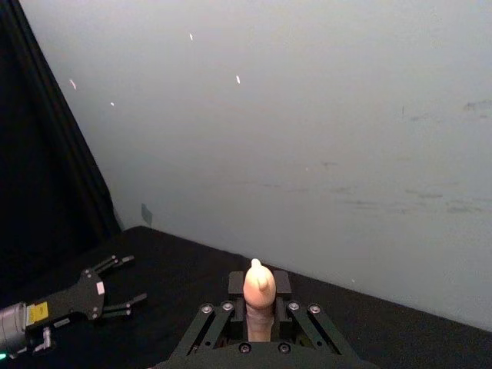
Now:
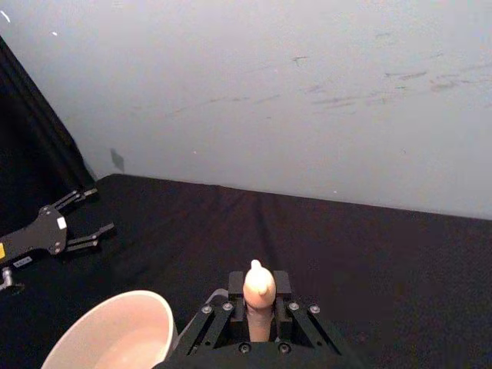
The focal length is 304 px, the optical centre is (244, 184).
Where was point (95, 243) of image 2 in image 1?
[128, 312]
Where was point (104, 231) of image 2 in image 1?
[138, 301]
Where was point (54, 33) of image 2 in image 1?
[112, 103]
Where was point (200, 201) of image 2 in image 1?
[222, 270]
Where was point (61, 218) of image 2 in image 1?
[100, 283]
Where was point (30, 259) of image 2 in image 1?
[68, 321]
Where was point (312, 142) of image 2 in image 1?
[334, 234]
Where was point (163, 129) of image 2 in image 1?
[195, 197]
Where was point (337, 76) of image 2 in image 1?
[361, 184]
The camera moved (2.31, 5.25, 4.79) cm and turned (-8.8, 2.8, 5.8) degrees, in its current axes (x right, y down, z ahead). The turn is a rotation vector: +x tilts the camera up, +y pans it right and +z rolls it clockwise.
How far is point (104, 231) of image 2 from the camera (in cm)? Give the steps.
Same point in image 1: (138, 301)
Lens distortion: small
With the camera's turn undone = (138, 301) rotated by (8.8, -2.8, -5.8) degrees = (136, 262)
Shift in x = 136 - 104 = 32 px
Pixels from centre = 136 - 244 = -108 px
Depth = (focal length * move right - pixels from centre * move ahead) / shift = (304 * 2.31 - (-108) * 4.79) / 32 = (702.24 - (-517.32)) / 32 = 1219.56 / 32 = 38.1 cm
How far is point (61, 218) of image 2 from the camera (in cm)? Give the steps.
Same point in image 1: (100, 283)
Lens distortion: small
With the camera's turn undone = (100, 283) rotated by (8.8, -2.8, -5.8) degrees = (96, 250)
Shift in x = 96 - 61 = 35 px
Pixels from centre = 96 - 244 = -148 px
Depth = (focal length * move right - pixels from centre * move ahead) / shift = (304 * 2.31 - (-148) * 4.79) / 35 = (702.24 - (-708.92)) / 35 = 1411.16 / 35 = 40.3 cm
